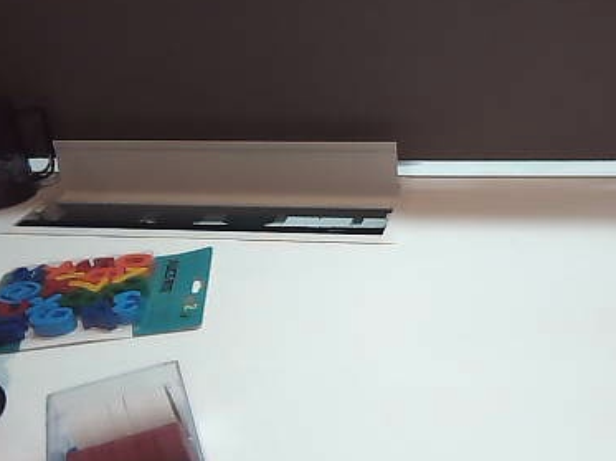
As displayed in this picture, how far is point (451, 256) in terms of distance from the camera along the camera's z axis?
62.3 cm

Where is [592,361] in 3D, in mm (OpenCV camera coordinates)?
(185, 85, 471)

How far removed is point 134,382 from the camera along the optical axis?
0.443 m

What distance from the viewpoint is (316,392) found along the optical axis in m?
0.480

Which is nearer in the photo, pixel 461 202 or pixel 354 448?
pixel 354 448

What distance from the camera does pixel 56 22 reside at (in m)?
0.802

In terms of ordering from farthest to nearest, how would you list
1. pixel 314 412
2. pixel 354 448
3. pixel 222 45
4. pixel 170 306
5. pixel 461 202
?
1. pixel 222 45
2. pixel 461 202
3. pixel 170 306
4. pixel 314 412
5. pixel 354 448

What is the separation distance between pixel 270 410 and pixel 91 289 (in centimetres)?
21.7

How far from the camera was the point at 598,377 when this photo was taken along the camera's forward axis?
1.496 feet

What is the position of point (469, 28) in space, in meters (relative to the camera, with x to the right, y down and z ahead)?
(0.149, -0.185, 0.697)

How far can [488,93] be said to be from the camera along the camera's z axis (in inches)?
28.35

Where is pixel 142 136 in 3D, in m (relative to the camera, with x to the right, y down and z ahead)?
(-0.175, -0.099, 0.840)

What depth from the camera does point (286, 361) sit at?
0.515 m

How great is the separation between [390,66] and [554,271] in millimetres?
269

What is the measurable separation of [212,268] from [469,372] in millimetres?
264

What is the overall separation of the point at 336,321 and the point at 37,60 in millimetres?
471

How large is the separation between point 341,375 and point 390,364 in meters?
0.035

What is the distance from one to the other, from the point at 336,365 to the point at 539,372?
13.5cm

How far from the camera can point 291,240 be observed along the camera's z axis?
2.245 feet

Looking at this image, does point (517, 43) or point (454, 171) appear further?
point (454, 171)

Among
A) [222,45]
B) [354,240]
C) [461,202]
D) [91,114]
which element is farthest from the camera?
[91,114]

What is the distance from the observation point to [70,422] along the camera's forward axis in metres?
0.422

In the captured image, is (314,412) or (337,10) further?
(337,10)
